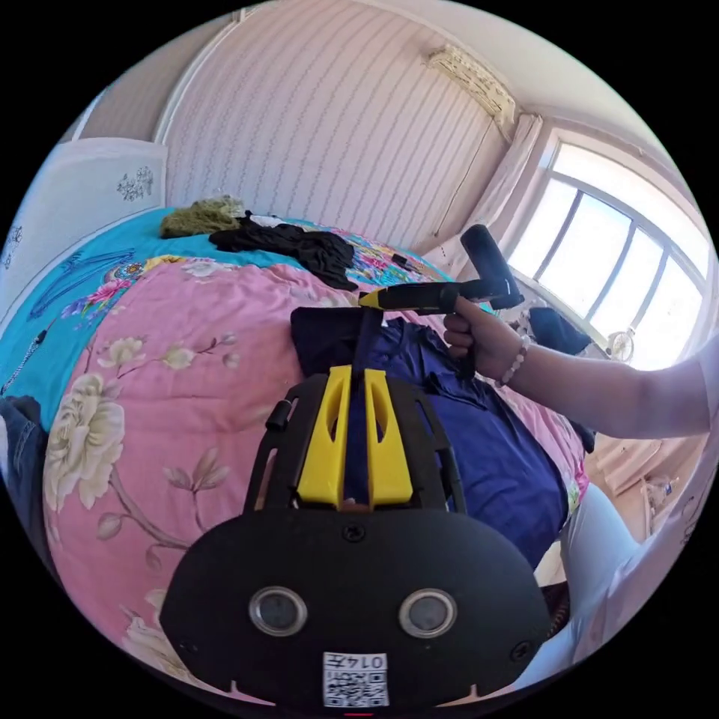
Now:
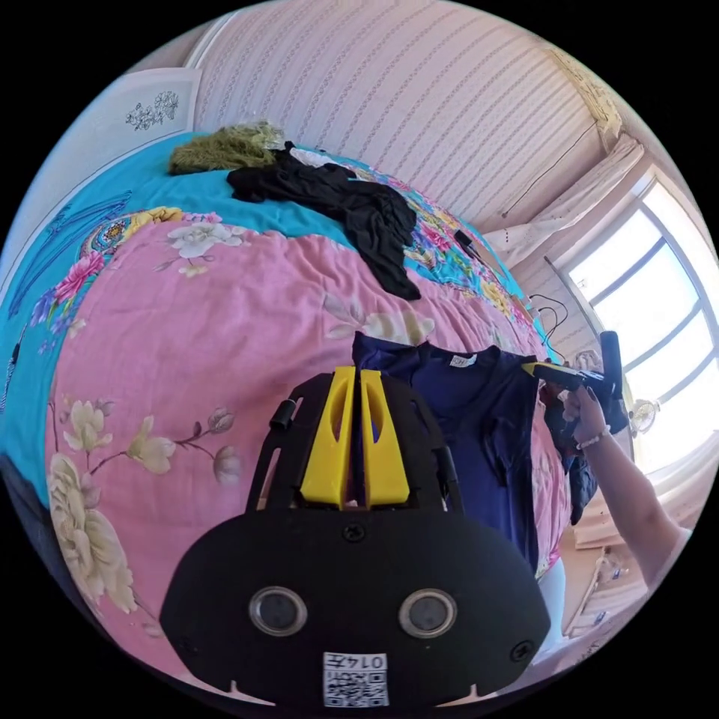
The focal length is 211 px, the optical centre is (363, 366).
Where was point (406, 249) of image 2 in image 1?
[348, 269]
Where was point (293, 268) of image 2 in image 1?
[268, 278]
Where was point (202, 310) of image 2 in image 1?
[215, 295]
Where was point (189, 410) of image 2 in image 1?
[209, 334]
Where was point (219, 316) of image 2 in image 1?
[226, 297]
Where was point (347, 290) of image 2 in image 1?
[305, 285]
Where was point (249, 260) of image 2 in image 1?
[239, 276]
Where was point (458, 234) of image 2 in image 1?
[395, 256]
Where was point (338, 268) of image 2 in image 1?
[297, 277]
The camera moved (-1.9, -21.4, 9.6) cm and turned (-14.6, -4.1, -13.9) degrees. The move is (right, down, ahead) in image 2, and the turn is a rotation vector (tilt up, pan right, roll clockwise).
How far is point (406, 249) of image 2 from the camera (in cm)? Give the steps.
In image 1: (348, 269)
Lens distortion: too large to triangulate
Depth by eye ≈ 57.0 cm
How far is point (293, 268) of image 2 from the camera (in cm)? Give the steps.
In image 1: (268, 278)
Lens distortion: too large to triangulate
Depth by eye ≈ 30.4 cm
